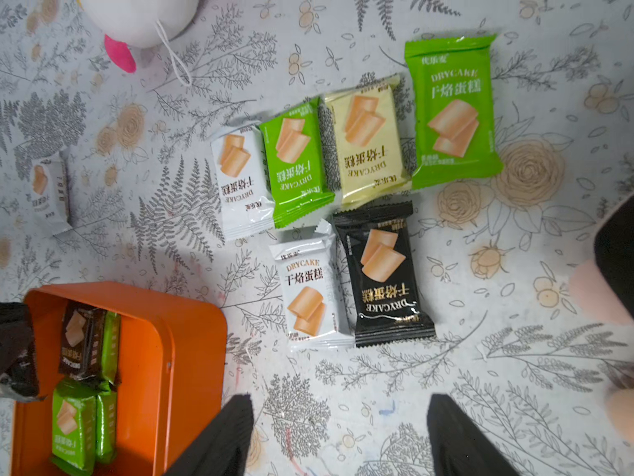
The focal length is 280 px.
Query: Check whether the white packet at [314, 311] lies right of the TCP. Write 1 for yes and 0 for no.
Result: 0
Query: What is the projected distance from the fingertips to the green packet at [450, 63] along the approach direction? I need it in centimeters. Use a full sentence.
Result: For the fingertips to be even with the green packet at [450, 63], the arm must advance 13.7 centimeters.
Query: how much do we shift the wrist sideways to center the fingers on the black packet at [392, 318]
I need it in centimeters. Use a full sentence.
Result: The lateral offset of the black packet at [392, 318] from the gripper fingertips is 3.3 centimeters right.
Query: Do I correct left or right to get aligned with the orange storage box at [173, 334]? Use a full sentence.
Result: For alignment with the orange storage box at [173, 334], the direction of travel is left.
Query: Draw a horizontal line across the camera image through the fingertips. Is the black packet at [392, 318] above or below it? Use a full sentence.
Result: The black packet at [392, 318] appears above the fingertips in the camera image.
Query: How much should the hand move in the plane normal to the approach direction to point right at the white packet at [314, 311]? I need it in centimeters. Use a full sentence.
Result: In the gripper frame, pointing the fingers straight at the white packet at [314, 311] calls for a shift of 1.9 centimeters left and 3.9 centimeters down.
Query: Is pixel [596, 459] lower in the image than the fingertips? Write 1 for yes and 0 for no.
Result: 1.
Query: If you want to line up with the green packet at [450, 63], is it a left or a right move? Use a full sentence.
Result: To center on the green packet at [450, 63], the arm must translate right.
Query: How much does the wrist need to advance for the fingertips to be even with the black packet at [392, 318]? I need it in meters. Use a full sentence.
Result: The approach-axis offset between the TCP and the black packet at [392, 318] is 0.083 meters.
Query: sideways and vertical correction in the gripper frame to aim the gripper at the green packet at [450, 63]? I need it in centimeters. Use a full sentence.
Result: To line the gripper up with the green packet at [450, 63] in its own frame, it should move 6.6 centimeters right and 10.6 centimeters up.
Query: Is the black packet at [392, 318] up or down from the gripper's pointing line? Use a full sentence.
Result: To aim directly at the black packet at [392, 318], the end effector must shift, in its own frame, down.
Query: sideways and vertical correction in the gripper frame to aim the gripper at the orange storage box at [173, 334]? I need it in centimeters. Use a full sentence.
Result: The alignment correction needed for the orange storage box at [173, 334] in the gripper's frame is 12.0 centimeters left and 5.1 centimeters down.
